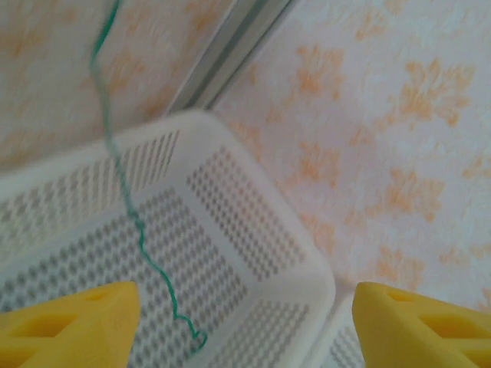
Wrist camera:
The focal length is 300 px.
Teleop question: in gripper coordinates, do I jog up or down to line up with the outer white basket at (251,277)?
down
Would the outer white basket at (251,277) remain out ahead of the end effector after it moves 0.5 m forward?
nope
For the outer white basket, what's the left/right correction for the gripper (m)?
right: 0.008 m
